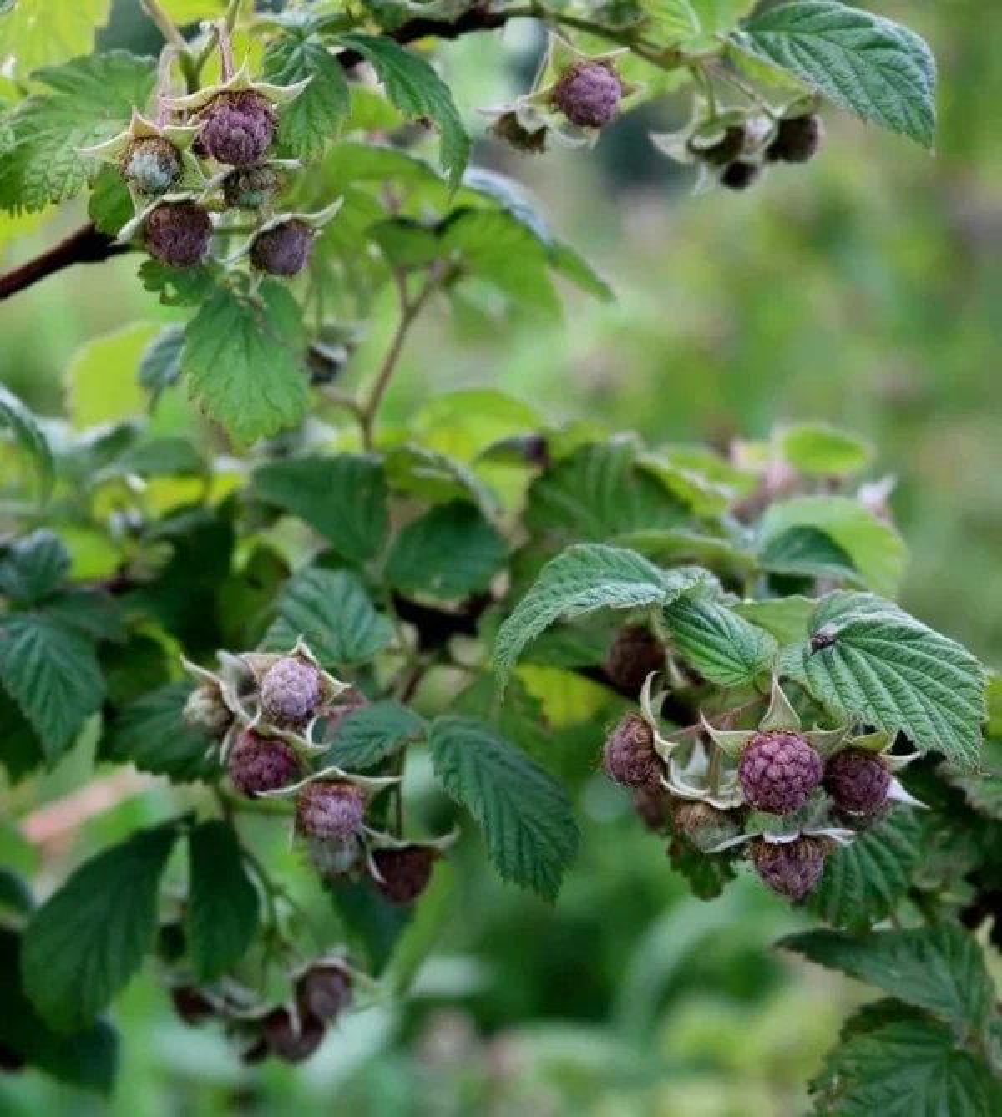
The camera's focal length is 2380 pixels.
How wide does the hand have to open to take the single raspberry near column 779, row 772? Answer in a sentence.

Side to side, the width of the single raspberry near column 779, row 772 is about 14 mm.

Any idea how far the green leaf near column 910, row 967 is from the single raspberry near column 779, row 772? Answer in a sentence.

Taking depth into account, the green leaf near column 910, row 967 and the single raspberry near column 779, row 772 are 96 mm apart.

